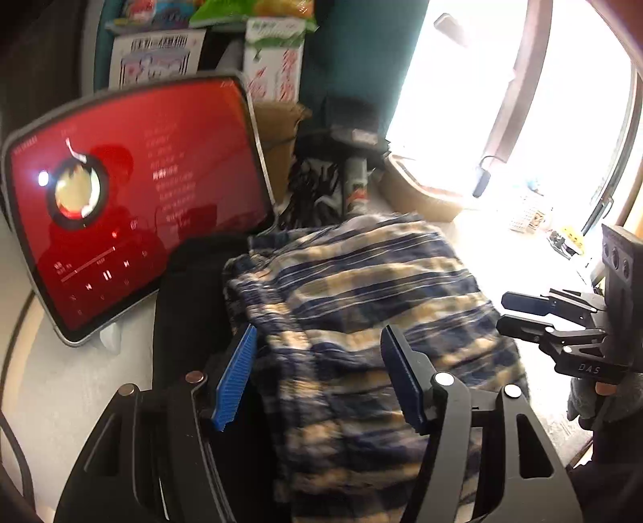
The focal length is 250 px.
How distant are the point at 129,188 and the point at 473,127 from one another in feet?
2.358

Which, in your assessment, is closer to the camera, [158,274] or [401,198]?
[158,274]

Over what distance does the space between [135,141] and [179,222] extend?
0.264 ft

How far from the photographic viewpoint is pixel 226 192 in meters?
0.208

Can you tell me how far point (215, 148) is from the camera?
18.9 centimetres

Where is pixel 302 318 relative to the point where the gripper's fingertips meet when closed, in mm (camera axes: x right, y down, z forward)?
(-9, -5, 6)

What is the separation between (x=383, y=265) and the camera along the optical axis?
0.158 metres

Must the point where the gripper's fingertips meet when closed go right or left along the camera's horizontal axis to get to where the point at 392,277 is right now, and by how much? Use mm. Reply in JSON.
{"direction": "right", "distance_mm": 47}

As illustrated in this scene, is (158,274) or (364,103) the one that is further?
(364,103)

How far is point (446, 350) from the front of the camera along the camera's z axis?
0.127 metres

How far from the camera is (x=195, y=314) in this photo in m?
0.157

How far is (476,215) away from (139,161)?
0.575 m

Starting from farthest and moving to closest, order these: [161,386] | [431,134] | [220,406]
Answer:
[431,134]
[161,386]
[220,406]

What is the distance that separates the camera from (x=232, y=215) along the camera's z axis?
0.218 m

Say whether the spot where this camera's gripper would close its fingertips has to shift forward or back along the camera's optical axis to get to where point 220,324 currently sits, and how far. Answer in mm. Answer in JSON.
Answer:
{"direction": "forward", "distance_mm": 25}

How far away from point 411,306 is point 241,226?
169 millimetres

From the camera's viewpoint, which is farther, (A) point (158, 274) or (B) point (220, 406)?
(A) point (158, 274)

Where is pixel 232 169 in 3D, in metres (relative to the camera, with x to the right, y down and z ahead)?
(-0.081, -0.089, 0.208)

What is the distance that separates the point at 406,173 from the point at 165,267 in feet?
1.167

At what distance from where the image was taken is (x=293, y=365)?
116 mm

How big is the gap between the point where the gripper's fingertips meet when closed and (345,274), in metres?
0.042

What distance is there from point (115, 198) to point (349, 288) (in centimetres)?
18.3

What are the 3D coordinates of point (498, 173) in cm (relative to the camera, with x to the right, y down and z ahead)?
(44.6, -23.0, 46.5)

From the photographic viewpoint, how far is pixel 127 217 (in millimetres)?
144

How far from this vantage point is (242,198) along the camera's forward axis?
22.3 cm

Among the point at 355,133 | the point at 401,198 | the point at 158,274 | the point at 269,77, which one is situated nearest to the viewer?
the point at 158,274

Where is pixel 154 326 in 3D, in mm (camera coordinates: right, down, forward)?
(-124, 46, 152)
